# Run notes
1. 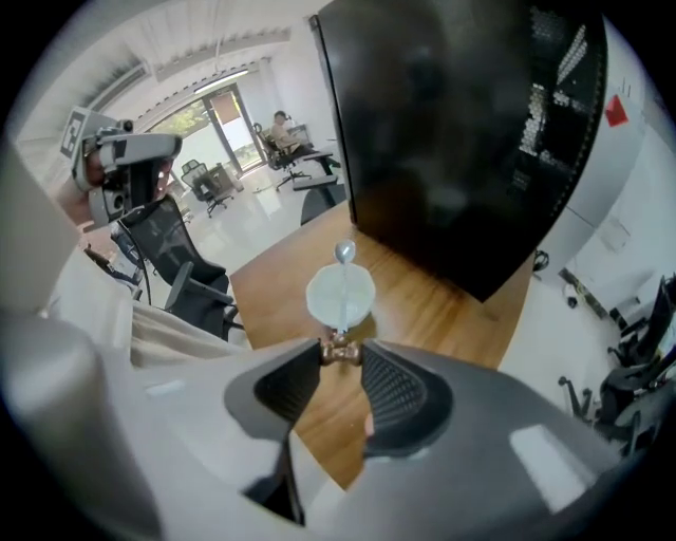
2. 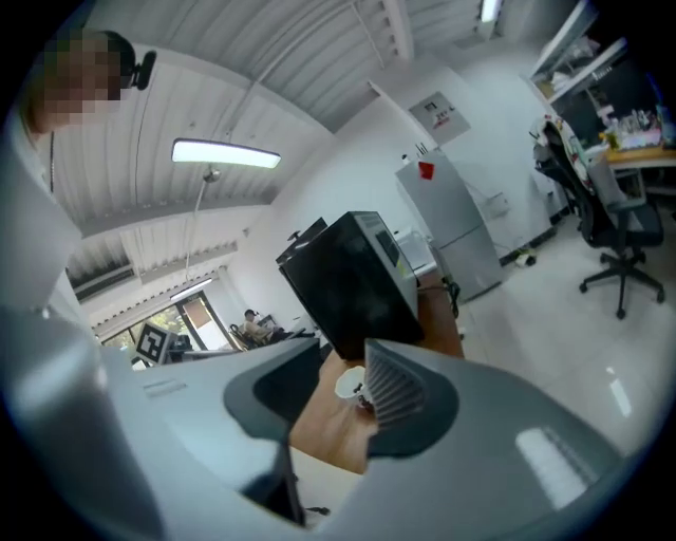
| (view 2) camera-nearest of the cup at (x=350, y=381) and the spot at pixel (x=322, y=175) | The cup at (x=350, y=381). |
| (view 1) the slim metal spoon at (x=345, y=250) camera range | 0.159 m. |
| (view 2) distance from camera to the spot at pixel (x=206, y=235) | 2.567 m. |
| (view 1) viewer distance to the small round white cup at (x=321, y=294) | 0.254 m. |
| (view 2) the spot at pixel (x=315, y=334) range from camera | 3.007 m. |
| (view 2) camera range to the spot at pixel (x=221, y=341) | 3.555 m. |
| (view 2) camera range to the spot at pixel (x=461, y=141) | 1.211 m. |
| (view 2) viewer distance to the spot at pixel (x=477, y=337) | 0.948 m. |
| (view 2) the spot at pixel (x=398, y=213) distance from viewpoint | 1.916 m. |
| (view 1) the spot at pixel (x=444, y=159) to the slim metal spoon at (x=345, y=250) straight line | 0.172 m. |
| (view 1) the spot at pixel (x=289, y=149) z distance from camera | 2.006 m. |
